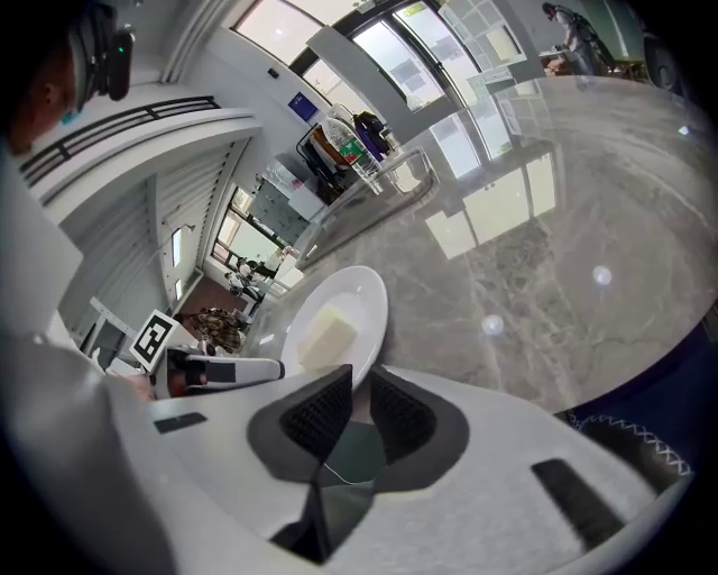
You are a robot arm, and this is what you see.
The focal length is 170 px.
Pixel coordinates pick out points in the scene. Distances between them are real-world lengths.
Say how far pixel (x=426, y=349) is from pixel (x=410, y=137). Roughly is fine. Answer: ~190 centimeters
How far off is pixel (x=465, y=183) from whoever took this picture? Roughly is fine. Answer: ~16 centimeters
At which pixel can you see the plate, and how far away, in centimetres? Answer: (x=362, y=294), 15 centimeters
